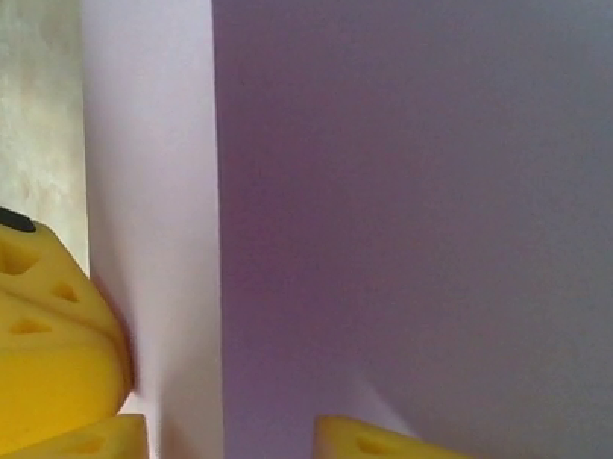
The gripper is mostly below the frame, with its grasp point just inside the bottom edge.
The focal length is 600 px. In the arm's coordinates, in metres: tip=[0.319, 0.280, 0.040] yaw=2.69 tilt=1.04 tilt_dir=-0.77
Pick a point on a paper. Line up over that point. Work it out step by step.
Paper: at (427, 153)
Going straight down, the gripper lands at: (364, 399)
Error right in the image ≈ 0.014 m
Error up in the image ≈ 0.045 m
Image right, in the arm's axes = (cos(yaw), sin(yaw)) = (cos(2.69), sin(2.69)) = (-0.900, 0.436)
Image up, in the arm's axes = (-sin(yaw), cos(yaw)) = (-0.436, -0.900)
Move = error right · image right + error up · image up = 0.014 · (-0.900, 0.436) + 0.045 · (-0.436, -0.900) = (-0.032, -0.034) m
Target = tip + move = (0.319, 0.280) + (-0.032, -0.034) = (0.287, 0.246) m
Length of the move = √((-0.032)² + (-0.034)²) = 0.047 m
Already lined up (within 0.02 m)? 0.047 ≥ 0.02, so no
